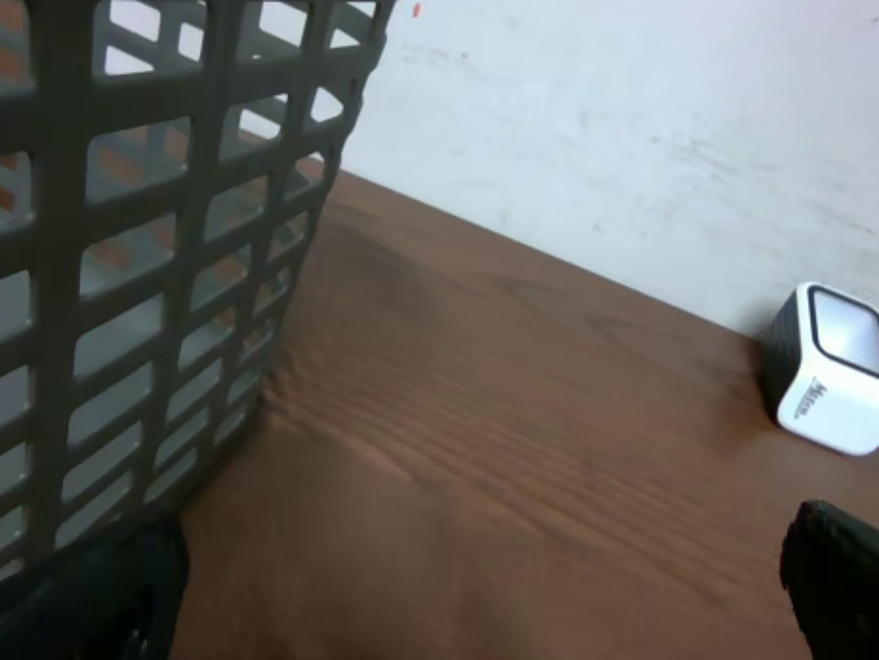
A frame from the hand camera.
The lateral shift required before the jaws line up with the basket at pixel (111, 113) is 6.3cm left.
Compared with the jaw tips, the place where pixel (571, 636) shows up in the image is lower.
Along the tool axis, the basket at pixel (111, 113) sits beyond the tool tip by 4.0cm.
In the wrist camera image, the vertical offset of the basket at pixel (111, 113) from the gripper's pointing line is 5.7cm up.
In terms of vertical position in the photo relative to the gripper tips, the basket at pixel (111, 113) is further up.
